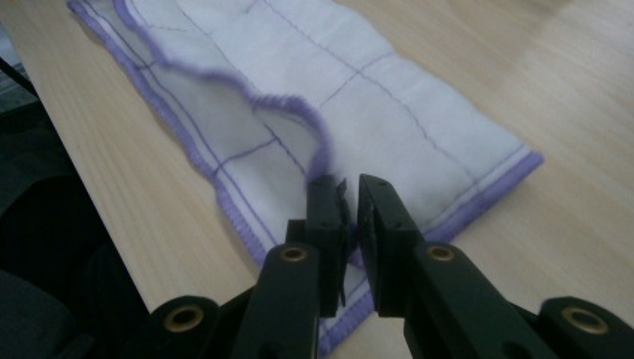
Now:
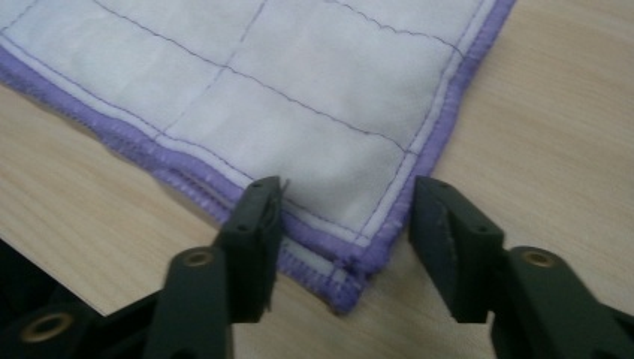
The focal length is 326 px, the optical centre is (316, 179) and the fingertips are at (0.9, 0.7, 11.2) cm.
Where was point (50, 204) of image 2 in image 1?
[133, 190]
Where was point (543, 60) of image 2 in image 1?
[559, 214]
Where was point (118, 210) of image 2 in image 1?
[177, 213]
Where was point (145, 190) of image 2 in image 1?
[202, 206]
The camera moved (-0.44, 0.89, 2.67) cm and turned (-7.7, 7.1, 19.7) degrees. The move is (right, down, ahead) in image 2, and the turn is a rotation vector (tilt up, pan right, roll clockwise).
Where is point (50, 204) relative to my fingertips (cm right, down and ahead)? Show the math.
In image 1: (133, 190)
Lens distortion: small
Without the rotation = (133, 190) rotated by (7.7, -7.1, -19.7) degrees = (87, 219)
Shift in x = 87 − 50 = 37 px
Pixels from centre = 87 − 316 = -229 px
Depth = (focal length × move right − pixels from centre × move ahead) ÷ shift = (326 × (-0.44) − (-229) × 2.67) ÷ 37 = (-143.44 − (-611.43)) ÷ 37 = 467.99 ÷ 37 = 12.6 cm
Right of the camera = (x − centre x) × depth ÷ focal length = (50 − 316) × 12.6 ÷ 326 = -10.3 cm
Down from the camera = (y − centre y) × depth ÷ focal length = (204 − 179) × 12.6 ÷ 326 = 1.0 cm
Offset = (right, down, depth) − fingertips = (-10.3, 1.0, 12.6) − (0.9, 0.7, 11.2) = (-11.2, 0.3, 1.4) cm
Between the fingers? no
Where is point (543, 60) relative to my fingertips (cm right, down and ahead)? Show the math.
In image 1: (559, 214)
Lens distortion: small
Without the rotation = (559, 214) rotated by (7.7, -7.1, -19.7) degrees = (495, 98)
Shift in x = 495 − 543 = -48 px
Pixels from centre = 495 − 316 = 179 px
Depth = (focal length × move right − pixels from centre × move ahead) ÷ shift = (326 × (-0.44) − 179 × 2.67) ÷ (-48) = (-143.44 − 477.93) ÷ (-48) = -621.37 ÷ (-48) = 12.9 cm
Right of the camera = (x − centre x) × depth ÷ focal length = (543 − 316) × 12.9 ÷ 326 = 9.0 cm
Down from the camera = (y − centre y) × depth ÷ focal length = (60 − 179) × 12.9 ÷ 326 = -4.7 cm
Offset = (right, down, depth) − fingertips = (9.0, -4.7, 12.9) − (0.9, 0.7, 11.2) = (8.1, -5.4, 1.7) cm
Between the fingers? no
